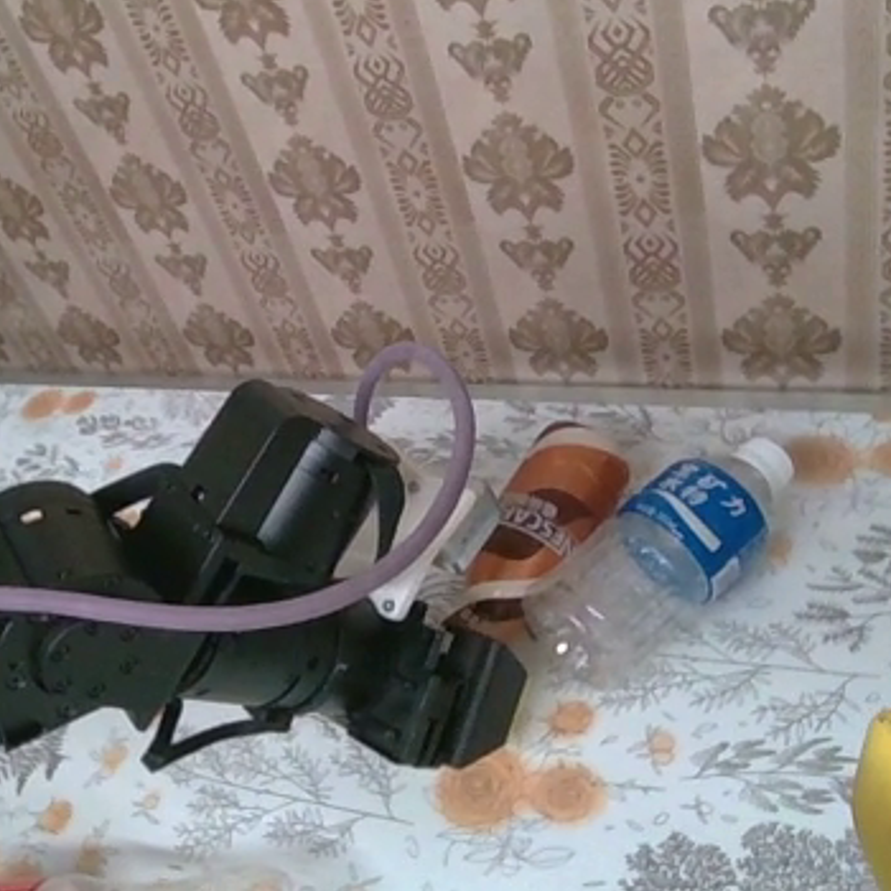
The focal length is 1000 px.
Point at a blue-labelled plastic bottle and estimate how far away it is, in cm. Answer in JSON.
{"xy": [686, 538], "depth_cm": 48.7}
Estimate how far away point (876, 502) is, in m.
0.534
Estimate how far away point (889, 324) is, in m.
0.580
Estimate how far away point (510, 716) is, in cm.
46.7
